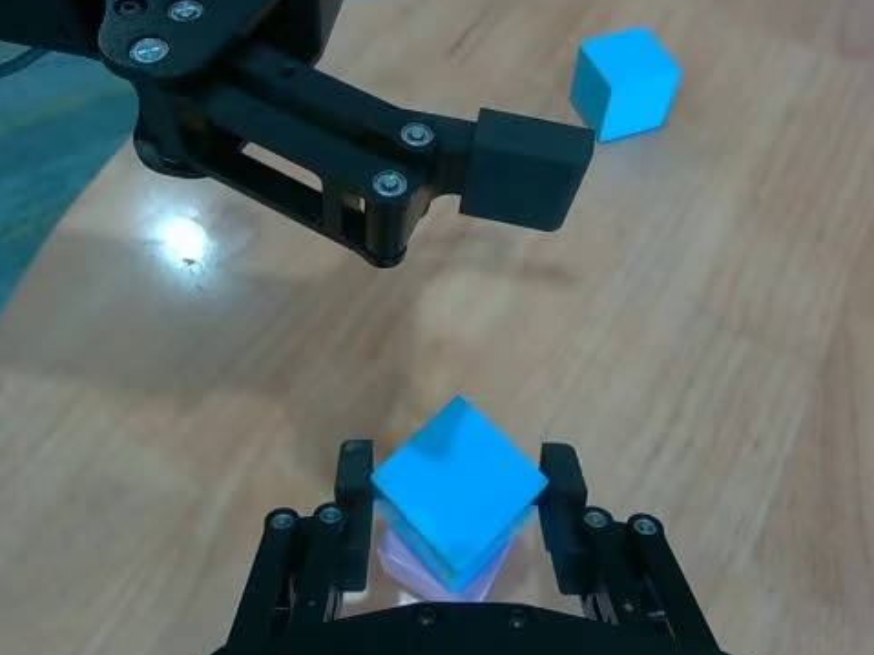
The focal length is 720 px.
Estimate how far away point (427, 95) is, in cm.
32.5
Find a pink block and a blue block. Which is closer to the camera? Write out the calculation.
Pink block: at (393, 559), depth ≈ 19.6 cm
Blue block: at (628, 79), depth ≈ 28.3 cm
Compare the depths: 19.6 < 28.3
Closer to the camera: pink block
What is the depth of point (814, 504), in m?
0.219
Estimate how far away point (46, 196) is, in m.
1.261
